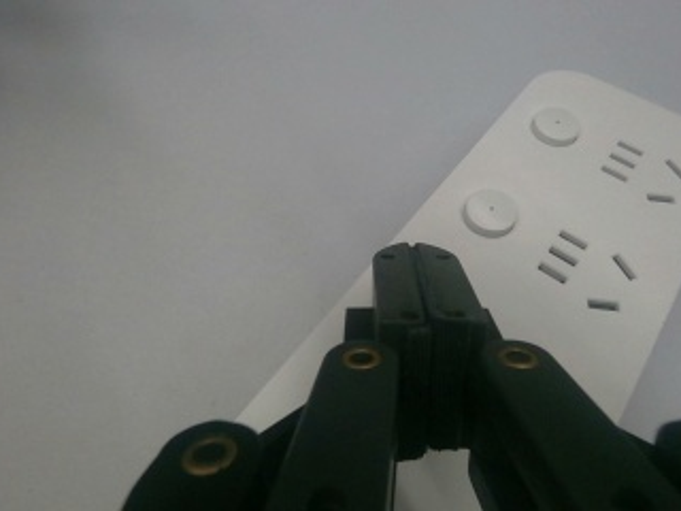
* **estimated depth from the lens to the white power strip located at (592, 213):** 12.7 cm
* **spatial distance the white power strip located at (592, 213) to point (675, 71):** 13.9 cm
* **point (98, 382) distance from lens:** 13.8 cm
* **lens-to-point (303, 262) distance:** 15.8 cm
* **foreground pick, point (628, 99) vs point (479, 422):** Point (479, 422)
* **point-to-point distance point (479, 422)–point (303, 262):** 9.7 cm
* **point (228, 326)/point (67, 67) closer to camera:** Point (228, 326)
